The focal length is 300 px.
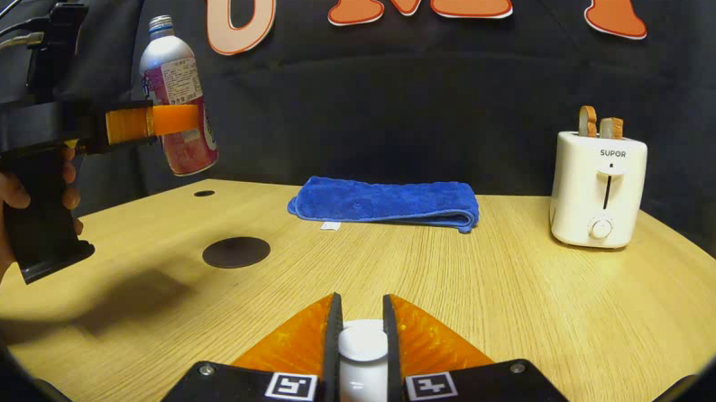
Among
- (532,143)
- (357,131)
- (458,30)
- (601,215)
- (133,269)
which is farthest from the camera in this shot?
(357,131)

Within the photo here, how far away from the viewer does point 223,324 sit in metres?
0.218

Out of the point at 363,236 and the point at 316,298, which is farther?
the point at 363,236

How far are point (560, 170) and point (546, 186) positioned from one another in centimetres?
17.9

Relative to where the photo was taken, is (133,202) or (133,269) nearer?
(133,269)

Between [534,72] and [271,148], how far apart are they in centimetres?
58.5

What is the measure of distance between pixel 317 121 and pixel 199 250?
371 millimetres

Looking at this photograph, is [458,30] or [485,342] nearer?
[485,342]

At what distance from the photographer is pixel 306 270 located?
1.035 feet

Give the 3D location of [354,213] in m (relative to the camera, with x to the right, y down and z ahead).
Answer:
(-0.005, 0.023, 0.469)

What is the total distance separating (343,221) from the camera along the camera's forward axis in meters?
0.462

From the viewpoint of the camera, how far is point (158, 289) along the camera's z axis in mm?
258

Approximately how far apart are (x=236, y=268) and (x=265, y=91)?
45.8 cm

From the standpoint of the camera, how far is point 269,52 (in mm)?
531

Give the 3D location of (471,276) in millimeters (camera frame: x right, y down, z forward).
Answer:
(120, 93, 281)

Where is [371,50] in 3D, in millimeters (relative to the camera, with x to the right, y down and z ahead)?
(24, -313, 460)

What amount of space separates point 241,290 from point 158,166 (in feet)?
2.084

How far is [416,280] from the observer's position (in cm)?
28.5

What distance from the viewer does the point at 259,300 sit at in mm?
258

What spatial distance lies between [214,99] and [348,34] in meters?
0.412

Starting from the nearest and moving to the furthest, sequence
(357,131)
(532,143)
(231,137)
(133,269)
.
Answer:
(133,269)
(532,143)
(357,131)
(231,137)

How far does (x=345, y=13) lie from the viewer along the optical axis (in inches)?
17.14

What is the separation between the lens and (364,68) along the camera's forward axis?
1.583 feet
